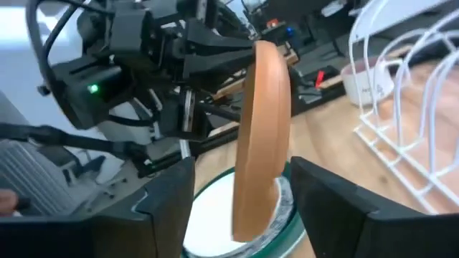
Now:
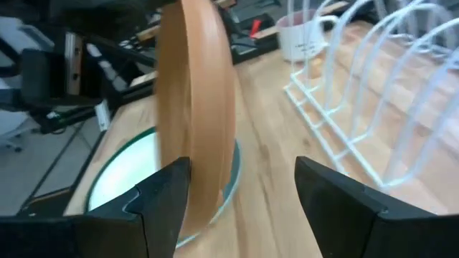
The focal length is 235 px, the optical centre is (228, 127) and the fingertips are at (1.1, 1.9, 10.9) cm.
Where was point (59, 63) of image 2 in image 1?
[182, 110]
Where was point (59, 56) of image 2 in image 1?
[181, 106]
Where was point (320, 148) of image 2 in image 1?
[400, 184]
